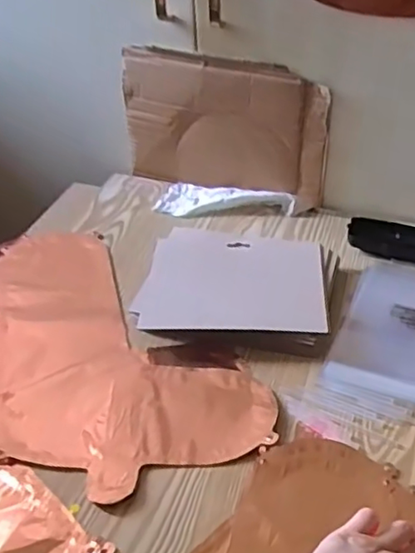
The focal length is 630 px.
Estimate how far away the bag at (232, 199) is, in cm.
85.4
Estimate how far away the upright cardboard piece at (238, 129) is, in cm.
83.2
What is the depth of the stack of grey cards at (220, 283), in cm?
69.2
